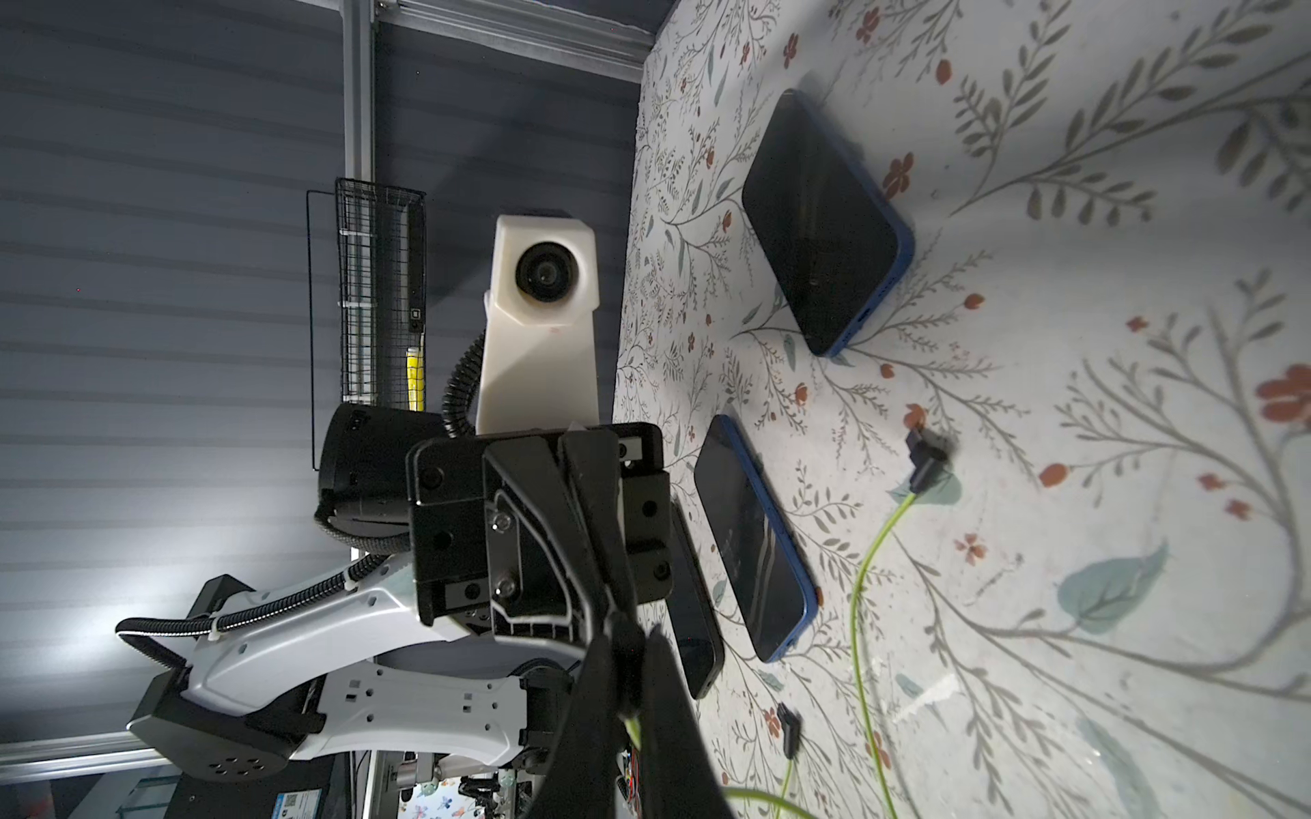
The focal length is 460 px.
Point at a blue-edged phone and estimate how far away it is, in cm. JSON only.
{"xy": [771, 584], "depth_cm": 26.9}
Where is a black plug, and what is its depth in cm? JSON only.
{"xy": [926, 456], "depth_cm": 17.2}
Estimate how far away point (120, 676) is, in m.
0.67
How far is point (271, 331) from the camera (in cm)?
62.9
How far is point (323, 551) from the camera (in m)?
0.70
